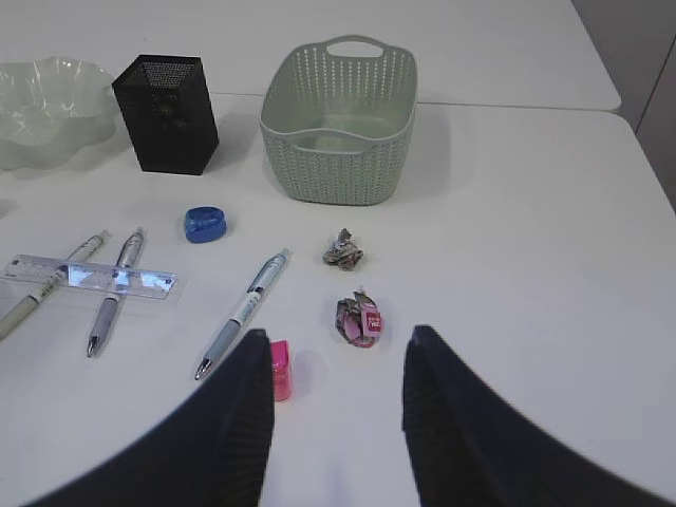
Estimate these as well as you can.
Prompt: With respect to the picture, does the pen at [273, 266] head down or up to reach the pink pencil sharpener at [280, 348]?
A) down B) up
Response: A) down

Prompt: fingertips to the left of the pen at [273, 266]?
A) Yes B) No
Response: B) No

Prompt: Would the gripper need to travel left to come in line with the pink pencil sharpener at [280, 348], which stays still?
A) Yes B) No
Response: A) Yes

